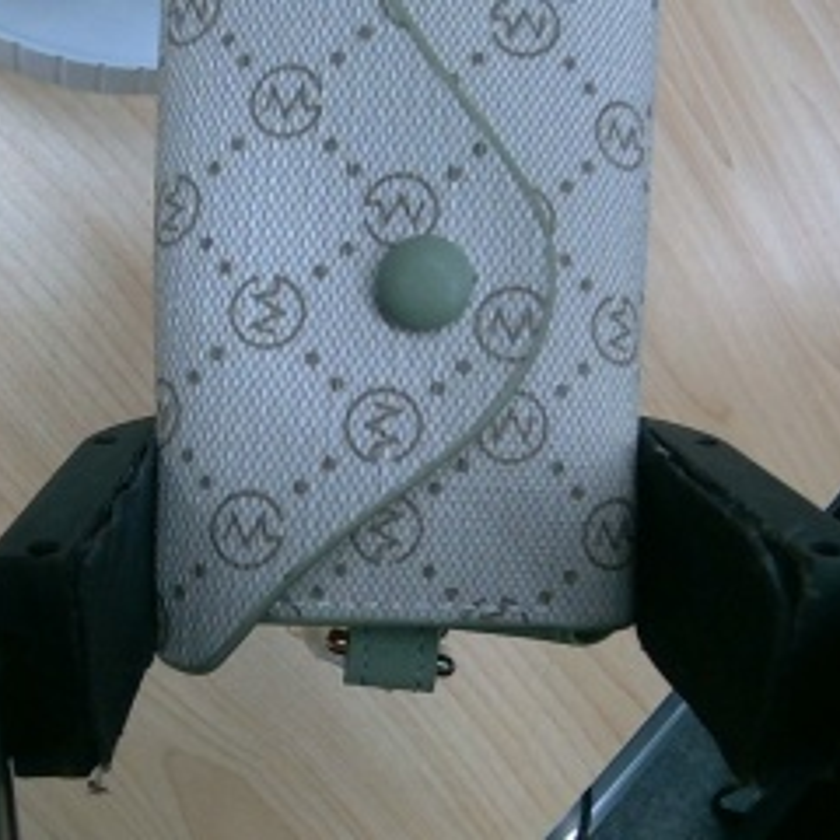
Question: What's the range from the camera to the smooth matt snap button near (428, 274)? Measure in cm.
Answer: about 8.1 cm

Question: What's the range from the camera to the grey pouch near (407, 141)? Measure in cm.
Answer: about 8.2 cm

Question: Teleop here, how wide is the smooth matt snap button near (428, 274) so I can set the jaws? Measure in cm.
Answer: about 1.0 cm

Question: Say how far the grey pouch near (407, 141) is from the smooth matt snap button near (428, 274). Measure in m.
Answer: about 0.015 m

